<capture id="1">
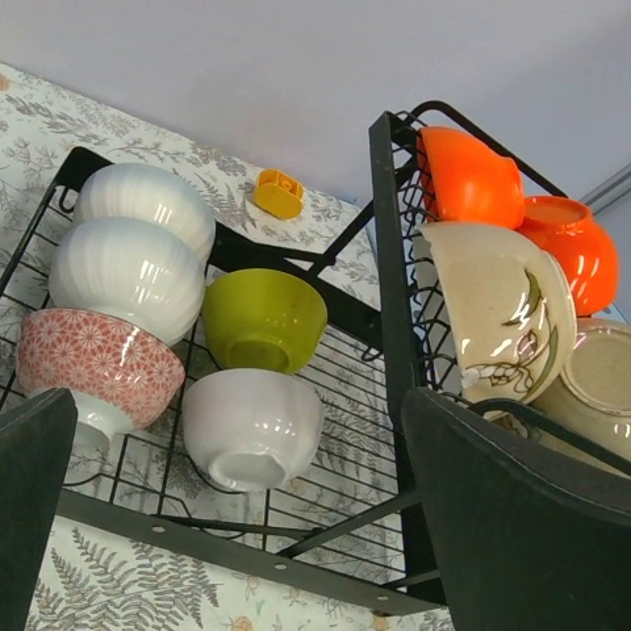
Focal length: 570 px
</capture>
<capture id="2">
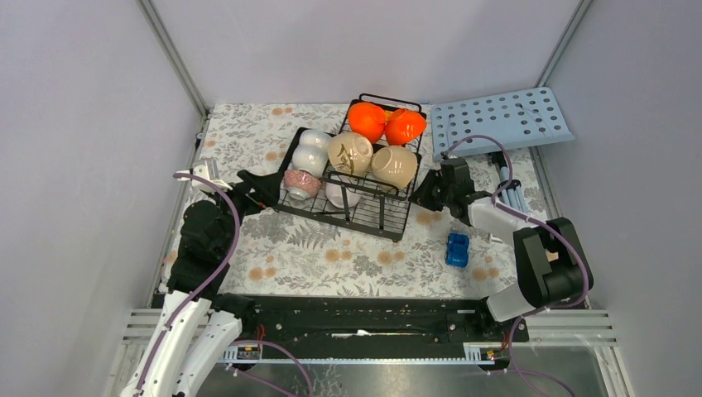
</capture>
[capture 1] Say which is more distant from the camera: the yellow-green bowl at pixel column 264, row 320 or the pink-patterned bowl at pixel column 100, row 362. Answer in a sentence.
Comparing the pink-patterned bowl at pixel column 100, row 362 and the yellow-green bowl at pixel column 264, row 320, the more distant object is the yellow-green bowl.
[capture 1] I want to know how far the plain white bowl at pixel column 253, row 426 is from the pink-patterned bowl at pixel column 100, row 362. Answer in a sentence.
The straight-line distance between the plain white bowl at pixel column 253, row 426 and the pink-patterned bowl at pixel column 100, row 362 is 4.5 inches.
